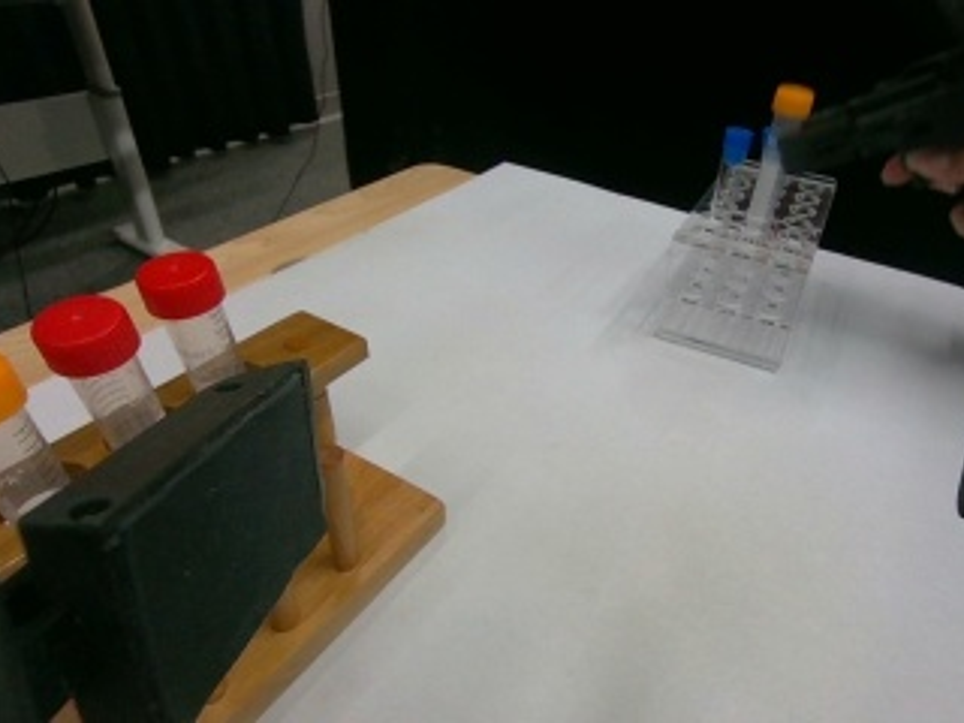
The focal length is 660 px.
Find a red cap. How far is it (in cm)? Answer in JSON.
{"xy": [176, 278], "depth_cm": 18.2}
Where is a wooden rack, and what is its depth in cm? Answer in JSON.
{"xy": [384, 516], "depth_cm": 26.7}
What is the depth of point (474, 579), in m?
0.264
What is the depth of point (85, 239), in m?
1.681
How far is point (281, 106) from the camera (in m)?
2.339
